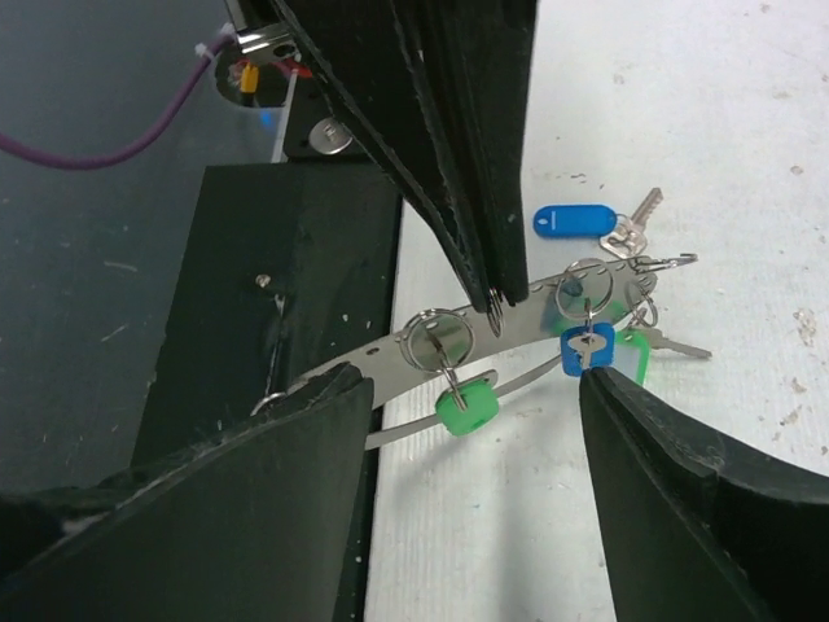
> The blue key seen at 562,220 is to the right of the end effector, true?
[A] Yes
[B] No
[A] Yes
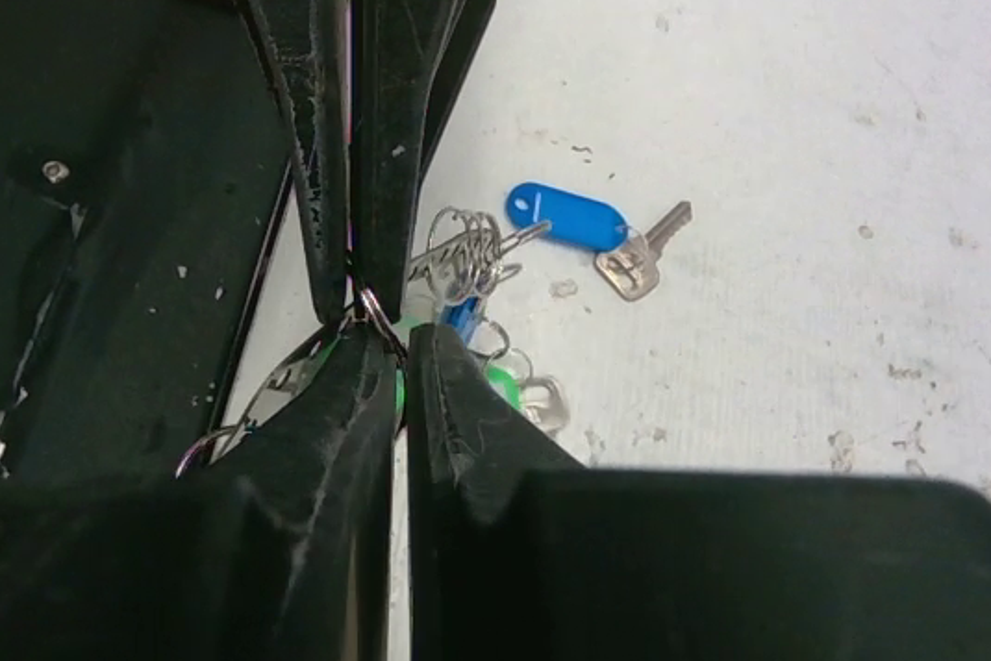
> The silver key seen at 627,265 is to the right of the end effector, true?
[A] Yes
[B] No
[A] Yes
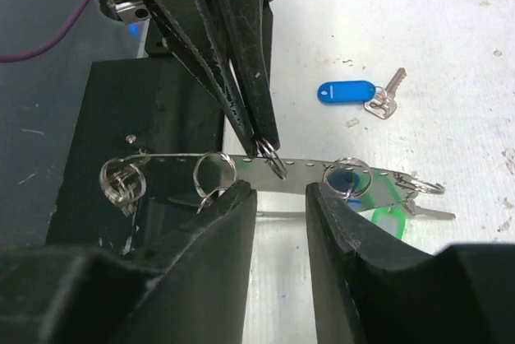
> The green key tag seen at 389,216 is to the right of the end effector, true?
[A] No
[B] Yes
[B] Yes
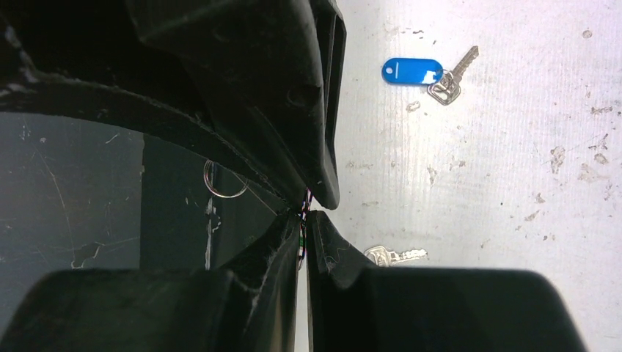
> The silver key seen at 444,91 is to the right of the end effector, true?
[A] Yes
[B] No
[A] Yes
